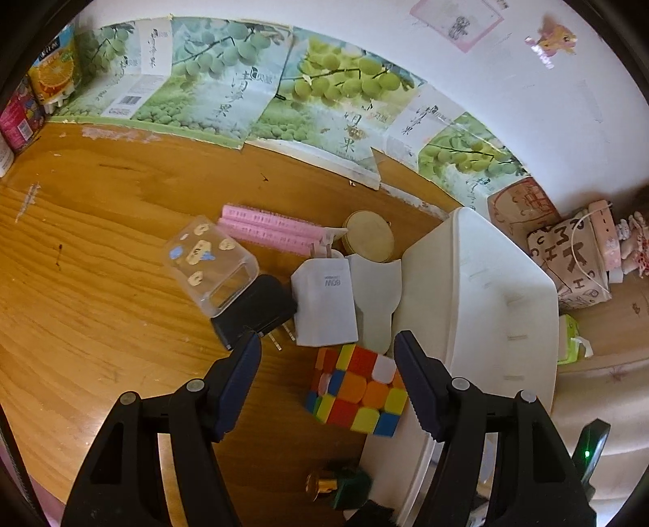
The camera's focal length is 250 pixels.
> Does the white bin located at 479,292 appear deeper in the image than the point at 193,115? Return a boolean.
True
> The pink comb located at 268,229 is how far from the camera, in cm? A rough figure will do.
18
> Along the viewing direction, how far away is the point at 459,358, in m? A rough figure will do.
0.25
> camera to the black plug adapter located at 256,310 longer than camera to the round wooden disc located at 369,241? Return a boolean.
False
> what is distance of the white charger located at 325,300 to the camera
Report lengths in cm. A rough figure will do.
15
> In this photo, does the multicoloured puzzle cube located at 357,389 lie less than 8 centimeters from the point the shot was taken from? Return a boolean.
False
